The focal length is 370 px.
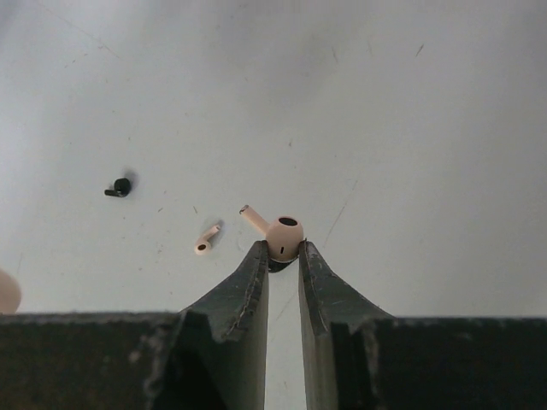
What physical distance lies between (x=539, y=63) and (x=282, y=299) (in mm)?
271

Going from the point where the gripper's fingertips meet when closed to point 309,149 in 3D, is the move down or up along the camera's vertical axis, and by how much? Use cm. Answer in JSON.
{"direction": "up", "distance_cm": 6.5}

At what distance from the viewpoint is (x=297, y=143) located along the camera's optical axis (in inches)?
12.42

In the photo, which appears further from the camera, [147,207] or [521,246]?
[147,207]

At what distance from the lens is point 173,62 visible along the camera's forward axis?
349 mm

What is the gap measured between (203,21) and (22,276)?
0.33 m

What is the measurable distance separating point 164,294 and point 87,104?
207mm

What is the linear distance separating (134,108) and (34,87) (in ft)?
0.42

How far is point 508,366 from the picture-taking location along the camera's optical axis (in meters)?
0.03

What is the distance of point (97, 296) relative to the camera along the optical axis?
1.247 feet

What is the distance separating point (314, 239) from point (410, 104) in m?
0.13

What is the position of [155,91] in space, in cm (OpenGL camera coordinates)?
(-11.2, 10.8, -35.5)

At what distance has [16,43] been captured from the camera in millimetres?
404

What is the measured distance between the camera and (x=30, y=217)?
1.324 feet

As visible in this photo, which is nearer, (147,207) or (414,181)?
(414,181)

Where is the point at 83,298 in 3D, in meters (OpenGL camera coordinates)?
(-0.197, -0.097, -0.385)

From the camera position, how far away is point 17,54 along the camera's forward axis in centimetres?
40.4

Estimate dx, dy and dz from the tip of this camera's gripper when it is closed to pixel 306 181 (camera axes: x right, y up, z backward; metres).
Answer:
(0.024, 0.038, -0.164)

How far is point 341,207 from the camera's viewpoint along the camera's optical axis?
0.30 meters

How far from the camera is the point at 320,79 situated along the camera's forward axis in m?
0.31

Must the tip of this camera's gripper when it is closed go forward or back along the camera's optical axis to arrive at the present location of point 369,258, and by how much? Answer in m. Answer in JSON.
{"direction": "forward", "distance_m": 0.150}

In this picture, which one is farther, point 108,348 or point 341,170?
point 341,170

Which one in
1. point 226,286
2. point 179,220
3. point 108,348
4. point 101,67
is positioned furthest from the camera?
point 101,67

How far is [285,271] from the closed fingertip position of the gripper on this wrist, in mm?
177

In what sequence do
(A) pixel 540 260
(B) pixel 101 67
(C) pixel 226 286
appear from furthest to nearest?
(B) pixel 101 67, (A) pixel 540 260, (C) pixel 226 286

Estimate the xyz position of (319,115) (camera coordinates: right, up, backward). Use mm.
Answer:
(39, 75, -309)

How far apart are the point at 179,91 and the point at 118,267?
0.601ft
